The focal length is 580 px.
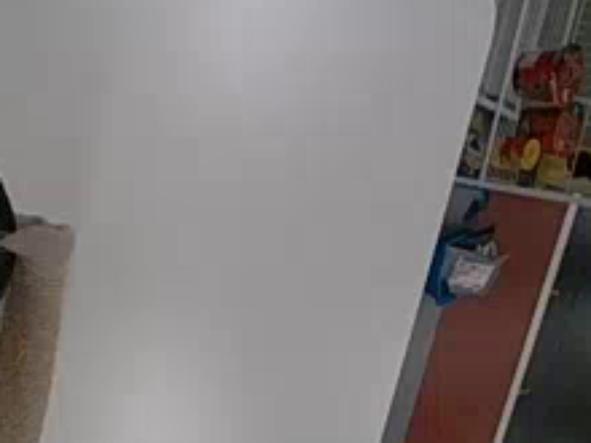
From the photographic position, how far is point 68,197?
0.303 meters

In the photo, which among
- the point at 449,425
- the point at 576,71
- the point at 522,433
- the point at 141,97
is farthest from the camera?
the point at 522,433

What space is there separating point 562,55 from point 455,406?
166.4 centimetres

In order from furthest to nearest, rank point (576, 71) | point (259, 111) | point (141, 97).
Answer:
point (576, 71) → point (259, 111) → point (141, 97)

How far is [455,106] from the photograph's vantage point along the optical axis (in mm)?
543

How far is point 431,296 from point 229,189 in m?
1.827

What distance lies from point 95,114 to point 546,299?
299.5cm

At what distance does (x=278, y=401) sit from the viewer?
46.6 centimetres

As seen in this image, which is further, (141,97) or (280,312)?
(280,312)

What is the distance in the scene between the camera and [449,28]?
50.9 cm

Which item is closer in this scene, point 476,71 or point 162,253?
point 162,253

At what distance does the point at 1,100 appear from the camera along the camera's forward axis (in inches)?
10.51

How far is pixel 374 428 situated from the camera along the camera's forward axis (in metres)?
0.577

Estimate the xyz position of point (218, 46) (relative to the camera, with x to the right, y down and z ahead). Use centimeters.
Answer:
(-4.7, -10.5, 35.1)

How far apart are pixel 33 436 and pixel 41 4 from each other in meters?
0.222

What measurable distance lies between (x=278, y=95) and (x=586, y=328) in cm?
354.1

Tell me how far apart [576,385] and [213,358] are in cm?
368.9

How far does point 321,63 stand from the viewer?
16.32 inches

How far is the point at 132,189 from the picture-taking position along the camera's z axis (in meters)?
0.330

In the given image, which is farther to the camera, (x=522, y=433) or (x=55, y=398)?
(x=522, y=433)

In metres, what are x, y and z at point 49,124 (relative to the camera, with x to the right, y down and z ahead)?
(-0.127, -0.050, 0.287)

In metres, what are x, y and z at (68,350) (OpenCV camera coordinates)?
(-0.132, 0.075, 0.322)

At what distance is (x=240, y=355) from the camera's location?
42.3cm
